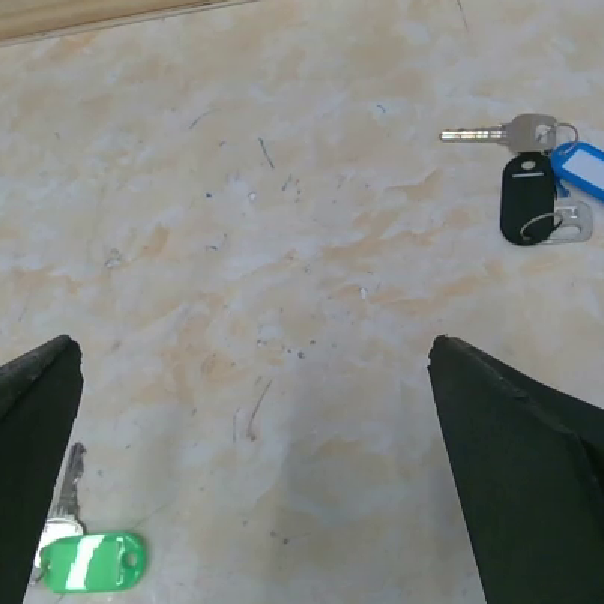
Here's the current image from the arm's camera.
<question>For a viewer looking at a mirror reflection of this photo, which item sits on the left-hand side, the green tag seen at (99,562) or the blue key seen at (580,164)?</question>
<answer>The blue key.</answer>
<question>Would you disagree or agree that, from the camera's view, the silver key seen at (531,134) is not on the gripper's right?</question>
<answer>Disagree.</answer>
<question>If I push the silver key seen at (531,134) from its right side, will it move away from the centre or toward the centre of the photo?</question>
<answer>Toward the centre.</answer>
